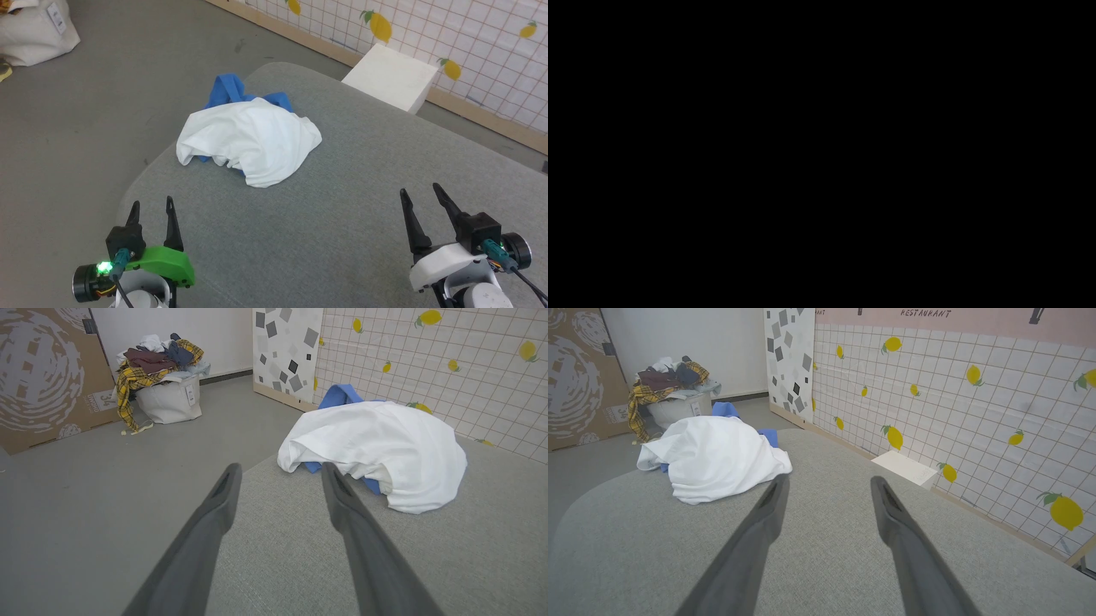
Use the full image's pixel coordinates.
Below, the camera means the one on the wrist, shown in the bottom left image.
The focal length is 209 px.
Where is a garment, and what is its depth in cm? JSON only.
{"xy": [381, 440], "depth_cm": 26.5}
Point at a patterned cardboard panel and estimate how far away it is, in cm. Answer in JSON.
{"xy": [43, 376], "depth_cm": 89.2}
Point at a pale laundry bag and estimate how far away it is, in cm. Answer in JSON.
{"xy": [169, 399], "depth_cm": 111.2}
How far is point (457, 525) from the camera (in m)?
0.236
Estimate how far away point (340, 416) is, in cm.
30.2
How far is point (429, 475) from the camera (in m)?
0.257
